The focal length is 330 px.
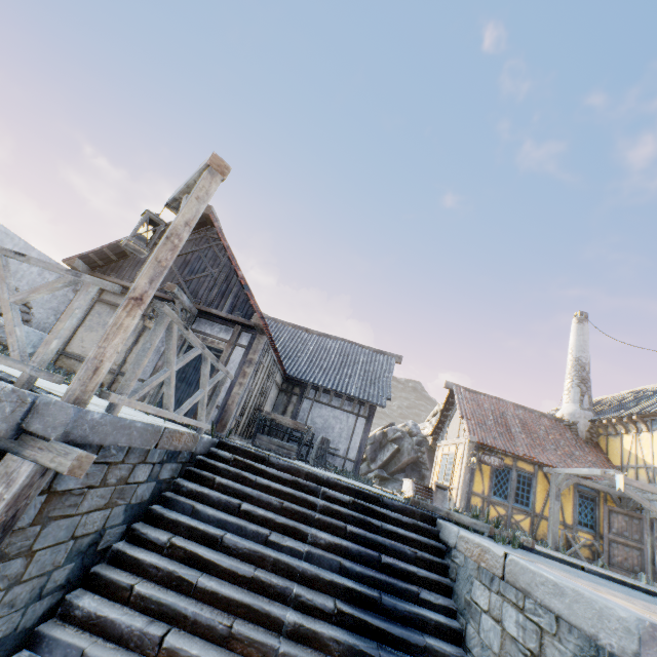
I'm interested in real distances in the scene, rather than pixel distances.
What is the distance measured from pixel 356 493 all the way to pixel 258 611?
2.66m

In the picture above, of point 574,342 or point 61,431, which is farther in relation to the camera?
point 574,342

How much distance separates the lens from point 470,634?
4.02 meters

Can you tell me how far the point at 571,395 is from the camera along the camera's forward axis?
1658cm

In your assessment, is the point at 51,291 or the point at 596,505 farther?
the point at 596,505

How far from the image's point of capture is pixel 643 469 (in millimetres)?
12852

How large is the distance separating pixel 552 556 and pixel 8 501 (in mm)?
7896

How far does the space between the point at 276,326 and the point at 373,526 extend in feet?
39.9

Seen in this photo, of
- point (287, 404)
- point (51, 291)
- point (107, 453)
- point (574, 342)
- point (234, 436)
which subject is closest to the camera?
point (51, 291)

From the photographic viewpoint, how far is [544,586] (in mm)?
3041

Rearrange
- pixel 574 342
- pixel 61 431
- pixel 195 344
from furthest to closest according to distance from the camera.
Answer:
pixel 574 342, pixel 195 344, pixel 61 431

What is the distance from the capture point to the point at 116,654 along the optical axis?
3191mm

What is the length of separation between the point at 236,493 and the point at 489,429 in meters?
12.5

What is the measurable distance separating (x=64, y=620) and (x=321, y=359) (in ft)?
39.4

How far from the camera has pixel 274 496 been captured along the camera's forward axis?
563 centimetres

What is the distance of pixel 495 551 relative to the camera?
3.95 m

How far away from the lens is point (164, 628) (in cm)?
349

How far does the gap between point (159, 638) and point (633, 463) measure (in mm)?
17418

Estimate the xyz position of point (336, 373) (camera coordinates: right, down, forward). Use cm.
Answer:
(34, 195, 1431)

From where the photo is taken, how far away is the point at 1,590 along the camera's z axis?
2650 mm

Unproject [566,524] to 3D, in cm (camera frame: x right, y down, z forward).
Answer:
(922, 759, 1275)

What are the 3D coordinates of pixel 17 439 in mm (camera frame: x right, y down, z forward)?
(-2515, 902, 2660)

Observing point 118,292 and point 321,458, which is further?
point 321,458
